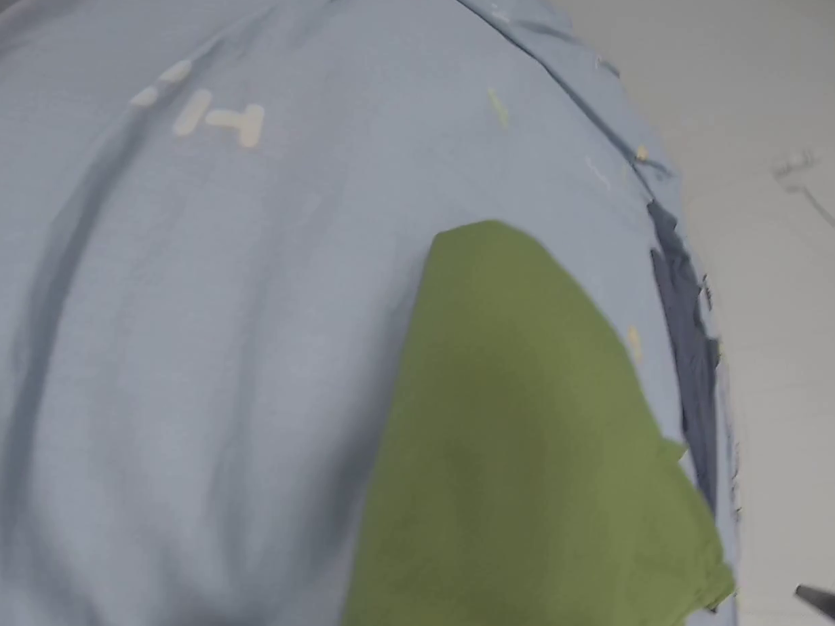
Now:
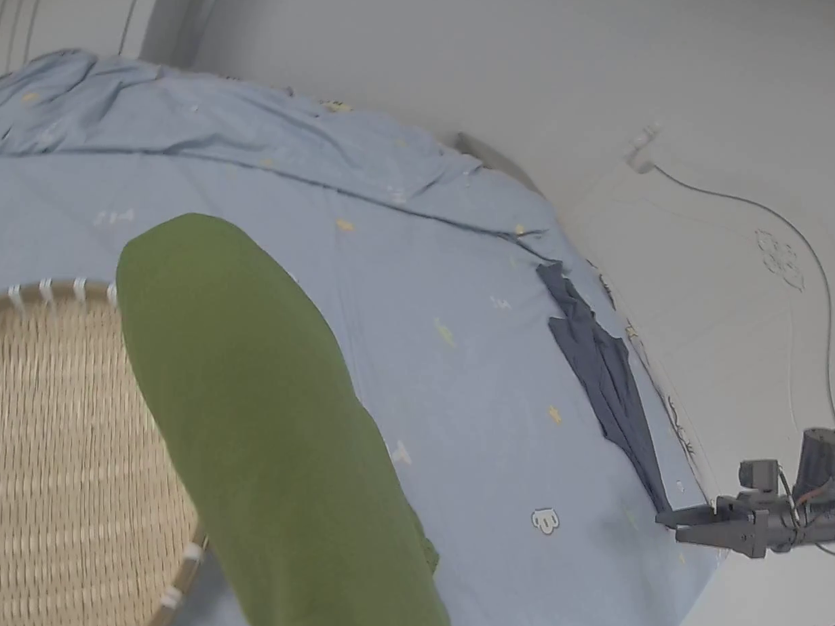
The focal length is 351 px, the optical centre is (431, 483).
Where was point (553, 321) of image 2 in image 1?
[655, 254]
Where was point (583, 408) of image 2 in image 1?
[667, 371]
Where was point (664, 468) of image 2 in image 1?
[717, 520]
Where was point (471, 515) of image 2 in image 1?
[363, 362]
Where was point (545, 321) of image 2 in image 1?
[646, 245]
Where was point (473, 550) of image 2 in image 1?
[307, 465]
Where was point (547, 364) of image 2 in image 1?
[638, 279]
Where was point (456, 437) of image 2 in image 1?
[429, 197]
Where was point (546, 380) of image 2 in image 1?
[633, 292]
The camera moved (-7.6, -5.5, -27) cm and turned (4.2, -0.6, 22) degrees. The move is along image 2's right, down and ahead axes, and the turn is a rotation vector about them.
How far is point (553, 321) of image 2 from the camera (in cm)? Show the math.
In image 1: (655, 254)
Lens distortion: too large to triangulate
Estimated depth ~ 69.5 cm
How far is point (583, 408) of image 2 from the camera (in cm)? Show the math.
In image 1: (667, 371)
Lens distortion: too large to triangulate
Estimated depth ~ 62.8 cm
